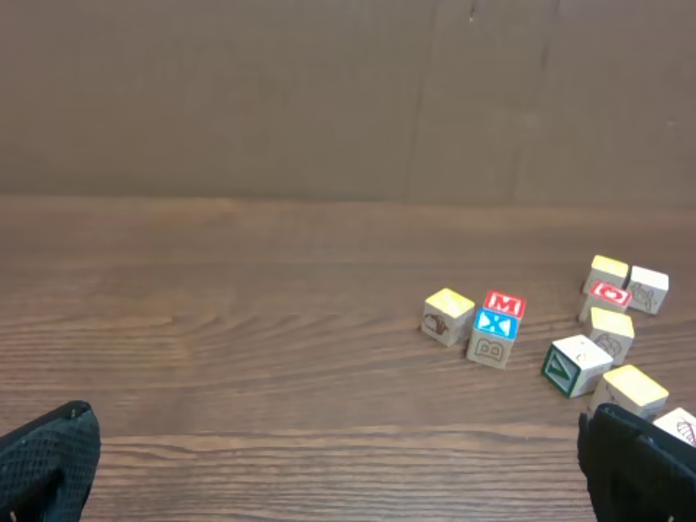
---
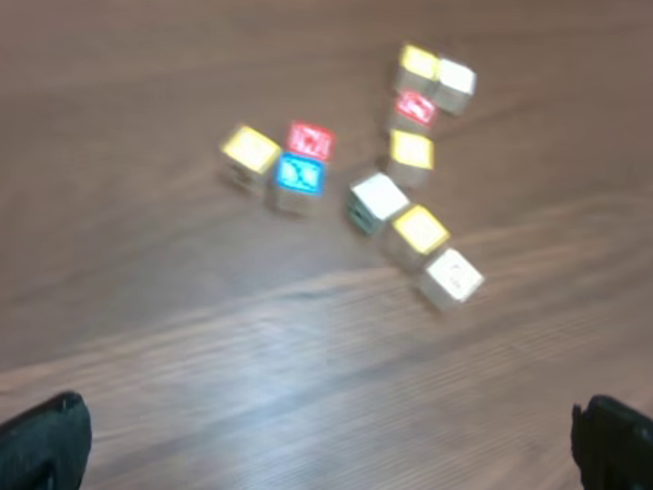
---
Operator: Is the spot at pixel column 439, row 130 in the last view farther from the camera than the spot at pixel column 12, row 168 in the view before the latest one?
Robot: no
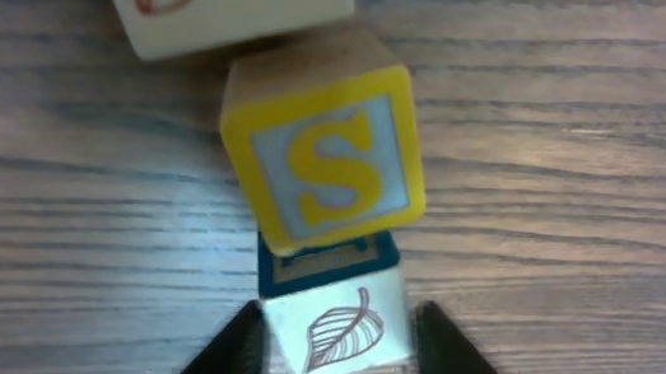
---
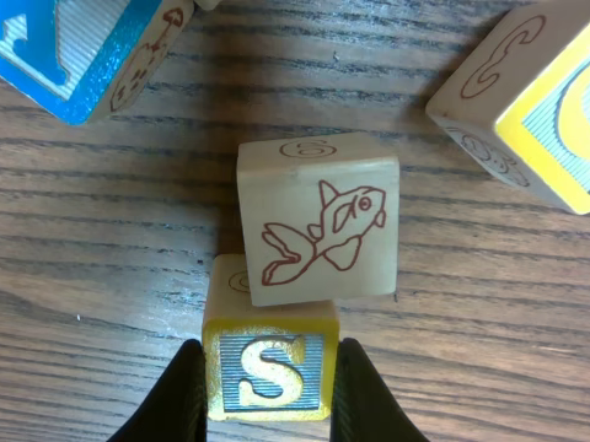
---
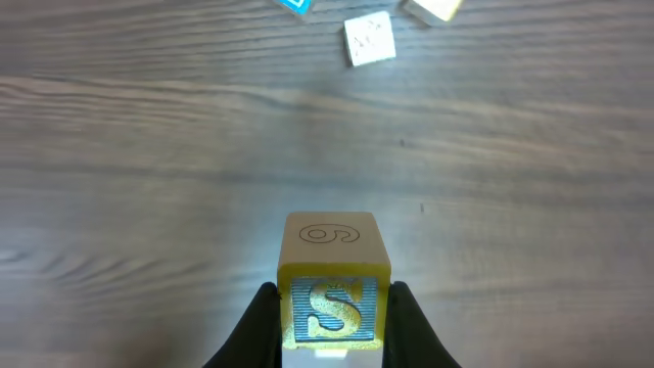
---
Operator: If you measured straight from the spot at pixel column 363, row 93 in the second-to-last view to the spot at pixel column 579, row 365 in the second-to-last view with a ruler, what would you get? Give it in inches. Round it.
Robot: about 5 in
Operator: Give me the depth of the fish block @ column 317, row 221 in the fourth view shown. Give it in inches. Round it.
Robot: about 3 in
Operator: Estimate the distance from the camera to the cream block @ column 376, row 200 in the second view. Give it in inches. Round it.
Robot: about 14 in
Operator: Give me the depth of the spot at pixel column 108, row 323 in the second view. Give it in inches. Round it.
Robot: about 12 in
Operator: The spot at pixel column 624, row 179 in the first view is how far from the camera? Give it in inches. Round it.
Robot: about 25 in
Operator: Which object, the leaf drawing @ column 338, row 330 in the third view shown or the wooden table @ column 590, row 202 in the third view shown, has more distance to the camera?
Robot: the wooden table
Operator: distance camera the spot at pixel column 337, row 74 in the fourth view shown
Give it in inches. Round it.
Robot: about 4 in
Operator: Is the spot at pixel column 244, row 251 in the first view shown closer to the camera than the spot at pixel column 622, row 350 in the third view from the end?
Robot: no
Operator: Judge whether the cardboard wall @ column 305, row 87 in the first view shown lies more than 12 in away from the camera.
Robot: yes
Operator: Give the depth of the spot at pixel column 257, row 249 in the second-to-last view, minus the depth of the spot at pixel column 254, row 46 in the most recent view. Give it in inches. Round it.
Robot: -7 in
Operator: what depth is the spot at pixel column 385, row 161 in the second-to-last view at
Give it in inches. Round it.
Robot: about 3 in
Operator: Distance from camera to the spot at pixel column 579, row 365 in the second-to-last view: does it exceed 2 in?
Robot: yes
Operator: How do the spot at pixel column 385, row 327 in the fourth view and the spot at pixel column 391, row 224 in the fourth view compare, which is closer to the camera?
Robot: the spot at pixel column 391, row 224 in the fourth view
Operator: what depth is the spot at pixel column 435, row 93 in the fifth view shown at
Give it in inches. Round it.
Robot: about 10 in
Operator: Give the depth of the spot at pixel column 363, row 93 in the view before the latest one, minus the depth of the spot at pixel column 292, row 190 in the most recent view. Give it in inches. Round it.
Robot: -8 in
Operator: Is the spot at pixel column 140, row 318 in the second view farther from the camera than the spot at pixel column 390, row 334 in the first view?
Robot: no
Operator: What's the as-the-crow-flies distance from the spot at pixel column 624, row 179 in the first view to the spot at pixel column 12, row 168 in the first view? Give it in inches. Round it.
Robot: about 31 in
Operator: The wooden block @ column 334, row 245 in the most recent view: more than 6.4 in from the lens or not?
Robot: no
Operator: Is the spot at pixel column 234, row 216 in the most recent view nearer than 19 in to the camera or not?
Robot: yes
